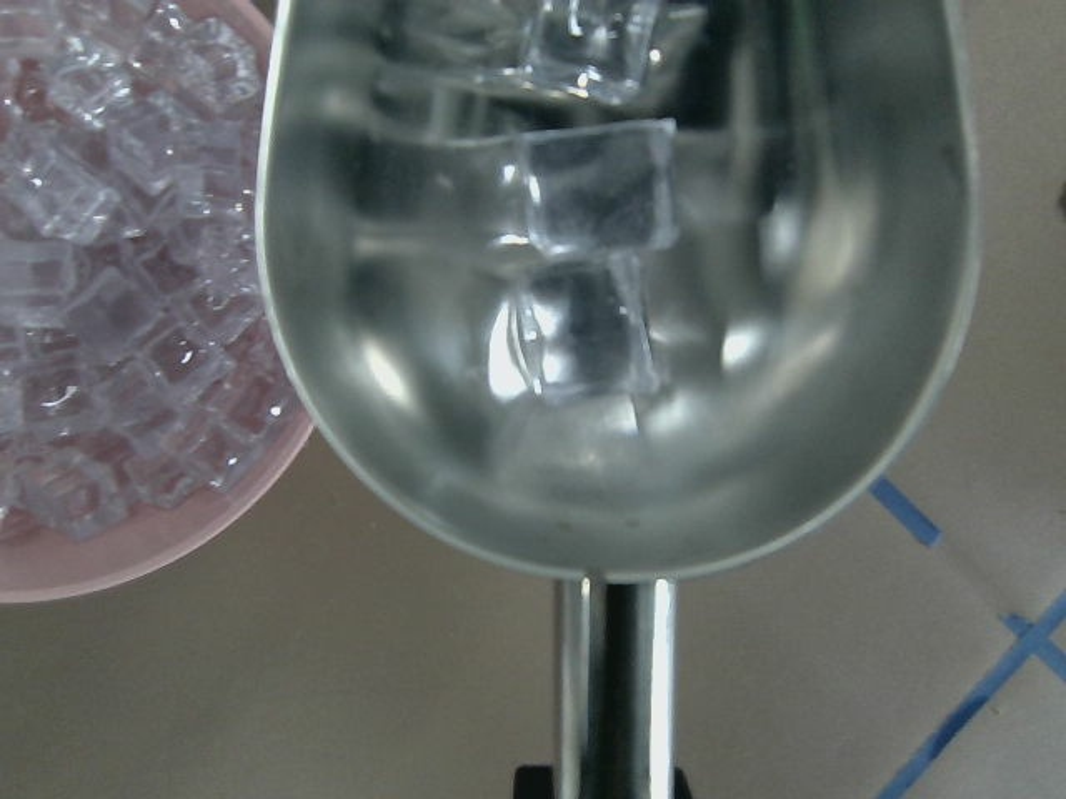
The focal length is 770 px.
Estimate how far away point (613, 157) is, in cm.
11.4
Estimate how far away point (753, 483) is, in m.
0.10
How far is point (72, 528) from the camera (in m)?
0.25
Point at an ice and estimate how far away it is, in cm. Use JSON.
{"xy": [590, 37], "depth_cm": 11.7}
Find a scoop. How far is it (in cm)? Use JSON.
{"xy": [620, 270], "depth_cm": 11.0}
